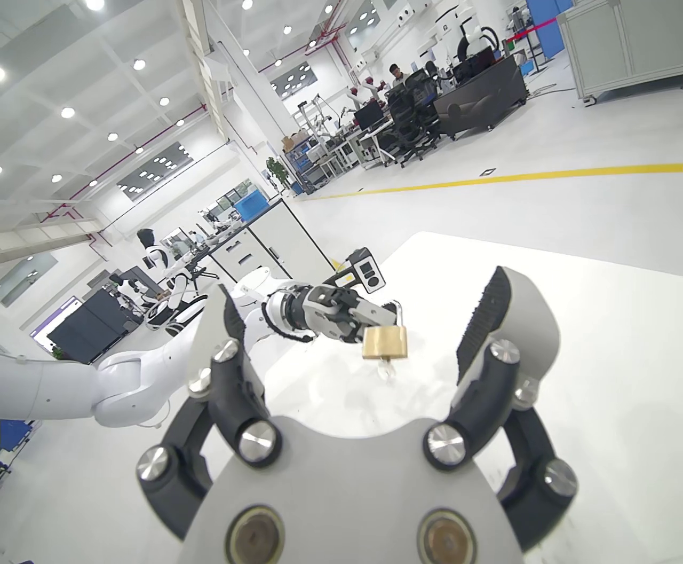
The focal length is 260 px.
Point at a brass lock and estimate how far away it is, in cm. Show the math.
Position in the image: (384, 342)
Opposite edges: (363, 333), (406, 331)
Apparent size = √((406 − 363)² + (333 − 331)²) = 43 px
Actual size ≈ 4.7 cm
Distance from the camera = focal length × actual size / apparent size = 260 × 4.7 / 43 = 28.4 cm
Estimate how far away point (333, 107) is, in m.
6.301
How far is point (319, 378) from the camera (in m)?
0.543
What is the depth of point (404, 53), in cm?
555.5
